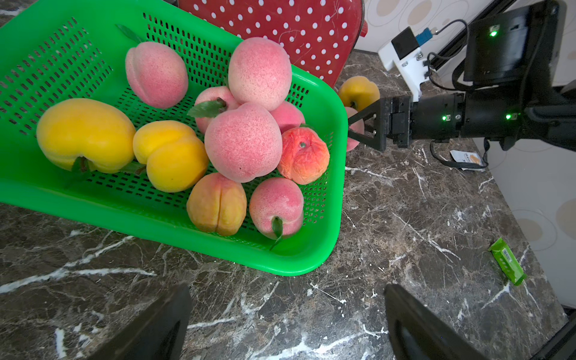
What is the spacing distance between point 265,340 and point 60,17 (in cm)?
42.6

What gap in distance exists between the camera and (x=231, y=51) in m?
0.286

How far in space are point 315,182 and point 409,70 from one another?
193 millimetres

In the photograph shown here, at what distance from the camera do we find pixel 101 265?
0.231 meters

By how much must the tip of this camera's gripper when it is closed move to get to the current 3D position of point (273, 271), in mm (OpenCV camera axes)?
(-12, 33, 100)

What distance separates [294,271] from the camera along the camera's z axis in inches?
7.90

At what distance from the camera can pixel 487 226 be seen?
1.559 ft

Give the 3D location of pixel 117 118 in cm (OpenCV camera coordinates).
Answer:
(-19.0, -6.5, 22.7)

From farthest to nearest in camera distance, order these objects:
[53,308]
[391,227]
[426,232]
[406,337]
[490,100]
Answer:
1. [426,232]
2. [391,227]
3. [490,100]
4. [53,308]
5. [406,337]

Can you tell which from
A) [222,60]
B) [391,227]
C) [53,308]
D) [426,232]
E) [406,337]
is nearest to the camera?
[406,337]

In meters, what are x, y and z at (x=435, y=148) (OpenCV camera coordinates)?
(0.382, -0.074, 0.513)

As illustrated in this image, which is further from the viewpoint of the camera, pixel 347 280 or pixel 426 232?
pixel 426 232

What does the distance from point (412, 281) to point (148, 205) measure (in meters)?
0.435

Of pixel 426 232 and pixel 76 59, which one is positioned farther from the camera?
pixel 426 232

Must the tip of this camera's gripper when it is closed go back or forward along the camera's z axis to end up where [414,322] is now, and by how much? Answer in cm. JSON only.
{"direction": "back", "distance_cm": 2.1}

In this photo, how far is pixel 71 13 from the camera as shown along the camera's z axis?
0.232m

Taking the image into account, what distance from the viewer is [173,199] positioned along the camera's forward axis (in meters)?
0.272

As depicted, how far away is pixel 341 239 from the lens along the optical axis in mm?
340

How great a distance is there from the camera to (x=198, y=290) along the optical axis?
25.2cm

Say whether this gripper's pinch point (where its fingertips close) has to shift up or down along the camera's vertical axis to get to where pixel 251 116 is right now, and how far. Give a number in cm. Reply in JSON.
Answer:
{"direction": "up", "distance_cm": 10.9}

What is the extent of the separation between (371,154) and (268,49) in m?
0.302

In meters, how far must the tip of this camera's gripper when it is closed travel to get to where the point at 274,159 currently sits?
0.141

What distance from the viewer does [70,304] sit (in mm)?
212

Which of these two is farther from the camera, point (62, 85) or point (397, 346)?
point (62, 85)

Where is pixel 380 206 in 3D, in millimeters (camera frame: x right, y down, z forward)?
(185, 49, 392)

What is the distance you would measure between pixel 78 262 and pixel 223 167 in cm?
19.8

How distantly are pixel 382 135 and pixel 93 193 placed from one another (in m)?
0.379
